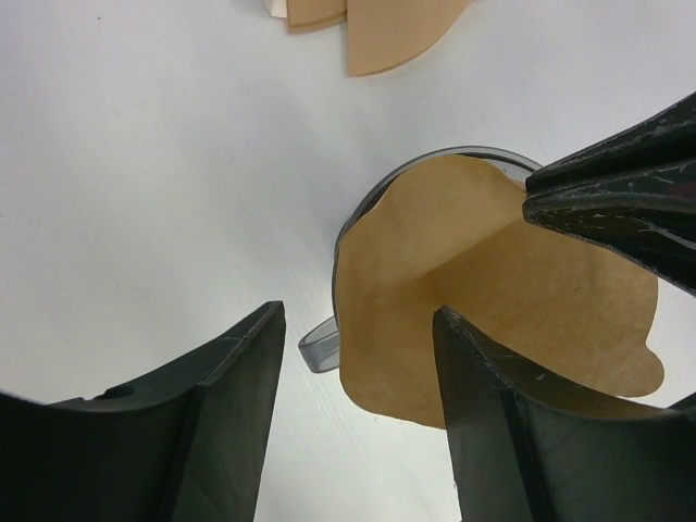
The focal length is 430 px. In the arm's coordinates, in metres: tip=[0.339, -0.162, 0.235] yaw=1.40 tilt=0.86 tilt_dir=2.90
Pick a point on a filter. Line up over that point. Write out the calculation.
Filter: pixel (489, 283)
Spot straight below the gripper: (354, 312)
Offset right in the image ≈ 0.061 m
Offset up in the image ≈ 0.009 m
Image right, in the arm's axes = (cos(yaw), sin(yaw)) = (cos(1.40), sin(1.40)) = (0.170, 0.985)
Image up, in the arm's axes = (-sin(yaw), cos(yaw)) = (-0.985, 0.170)
Move = offset right × image right + offset up × image up = 0.061 × (0.170, 0.985) + 0.009 × (-0.985, 0.170) = (0.002, 0.062) m
New position = tip + move = (0.339, -0.162) + (0.002, 0.062) = (0.341, -0.100) m
Distance to move = √(0.002² + 0.062²) = 0.062 m
Lined up before moving (within 0.02 m)? 0.062 ≥ 0.02, so no
